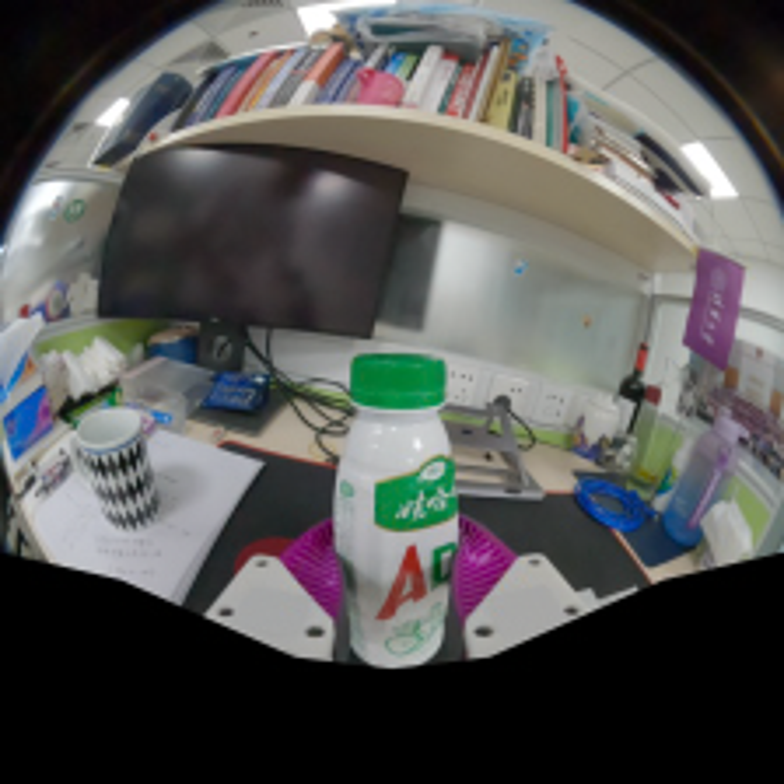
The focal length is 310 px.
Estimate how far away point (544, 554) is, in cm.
28.7
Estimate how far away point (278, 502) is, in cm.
31.0
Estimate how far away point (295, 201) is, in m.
0.412
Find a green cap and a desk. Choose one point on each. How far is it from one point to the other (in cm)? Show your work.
Green cap: pixel (397, 379), depth ≈ 9.7 cm
Desk: pixel (526, 533), depth ≈ 32.5 cm
Difference across the image ≈ 24.5 cm
Depth difference = 32.5 - 9.7 = 22.8 cm
Distance = √(difference across the image² + depth difference²) = √(24.5² + 22.8²) = 33.5 cm
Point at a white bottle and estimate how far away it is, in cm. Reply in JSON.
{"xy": [404, 512], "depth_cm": 9.6}
